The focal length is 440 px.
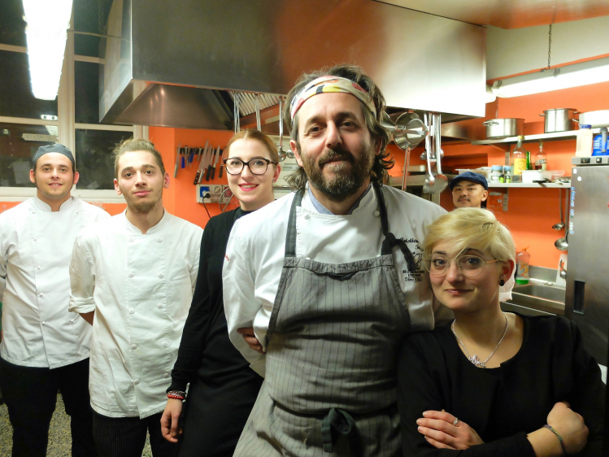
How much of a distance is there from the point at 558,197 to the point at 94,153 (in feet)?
15.1

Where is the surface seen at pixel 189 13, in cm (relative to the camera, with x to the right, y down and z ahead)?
(-42, -78, 159)

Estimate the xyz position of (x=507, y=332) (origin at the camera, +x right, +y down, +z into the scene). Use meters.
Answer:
(0.50, 0.25, 1.07)

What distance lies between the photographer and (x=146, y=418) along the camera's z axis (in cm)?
162

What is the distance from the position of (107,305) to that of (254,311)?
726 millimetres

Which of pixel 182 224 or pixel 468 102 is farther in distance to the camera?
pixel 468 102

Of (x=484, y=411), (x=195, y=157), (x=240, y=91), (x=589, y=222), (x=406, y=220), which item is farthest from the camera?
(x=195, y=157)

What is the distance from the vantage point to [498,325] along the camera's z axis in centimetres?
108

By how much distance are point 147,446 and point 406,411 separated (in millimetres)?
2403

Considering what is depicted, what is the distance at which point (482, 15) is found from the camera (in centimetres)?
202

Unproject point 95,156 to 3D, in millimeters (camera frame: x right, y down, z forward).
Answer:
(-2164, -745, 4561)

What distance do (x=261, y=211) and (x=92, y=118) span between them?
4.04m

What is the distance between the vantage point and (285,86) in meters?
1.81

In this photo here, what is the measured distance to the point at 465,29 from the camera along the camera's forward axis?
2.17m

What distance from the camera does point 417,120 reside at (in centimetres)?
181

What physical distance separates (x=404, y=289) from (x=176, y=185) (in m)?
3.24

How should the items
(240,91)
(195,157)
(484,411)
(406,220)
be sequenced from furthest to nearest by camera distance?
(195,157)
(240,91)
(406,220)
(484,411)

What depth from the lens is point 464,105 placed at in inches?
87.2

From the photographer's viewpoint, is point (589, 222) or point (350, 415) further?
point (589, 222)

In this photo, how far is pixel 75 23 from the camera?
4.52m

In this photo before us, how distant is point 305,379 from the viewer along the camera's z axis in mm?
1045

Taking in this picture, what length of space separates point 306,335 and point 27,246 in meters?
1.77

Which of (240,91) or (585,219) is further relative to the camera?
(585,219)
